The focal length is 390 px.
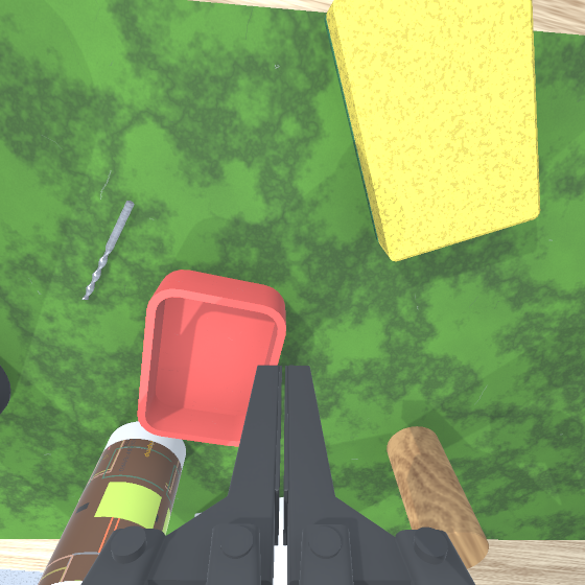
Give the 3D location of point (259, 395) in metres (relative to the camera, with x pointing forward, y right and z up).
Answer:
(0.093, -0.008, -0.025)

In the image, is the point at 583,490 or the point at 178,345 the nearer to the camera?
the point at 178,345

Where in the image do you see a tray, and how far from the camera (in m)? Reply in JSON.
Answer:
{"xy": [206, 354], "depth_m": 0.235}

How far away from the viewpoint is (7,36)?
0.541 ft

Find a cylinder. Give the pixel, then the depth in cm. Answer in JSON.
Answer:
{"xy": [435, 492], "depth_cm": 22.6}

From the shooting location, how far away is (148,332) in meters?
0.203

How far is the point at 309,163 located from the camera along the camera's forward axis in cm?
19.2

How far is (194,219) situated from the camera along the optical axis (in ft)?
0.664

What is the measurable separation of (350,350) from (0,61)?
22.3 cm

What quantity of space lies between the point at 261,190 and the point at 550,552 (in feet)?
1.310

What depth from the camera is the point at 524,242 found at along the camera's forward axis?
215mm

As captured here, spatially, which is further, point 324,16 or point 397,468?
point 397,468

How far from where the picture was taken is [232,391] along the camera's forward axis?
248 millimetres

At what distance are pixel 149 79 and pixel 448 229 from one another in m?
0.149

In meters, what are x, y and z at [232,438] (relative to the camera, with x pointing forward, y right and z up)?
(0.240, -0.037, -0.089)

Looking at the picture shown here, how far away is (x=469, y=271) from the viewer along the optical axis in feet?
0.726

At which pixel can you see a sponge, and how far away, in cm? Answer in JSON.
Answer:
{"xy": [440, 116], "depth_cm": 15.7}

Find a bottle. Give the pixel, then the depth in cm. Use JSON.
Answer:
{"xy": [118, 499], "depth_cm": 20.9}

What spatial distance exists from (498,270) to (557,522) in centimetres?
25.2

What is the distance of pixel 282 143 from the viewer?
18.8 centimetres

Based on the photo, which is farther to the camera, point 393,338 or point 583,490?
point 583,490
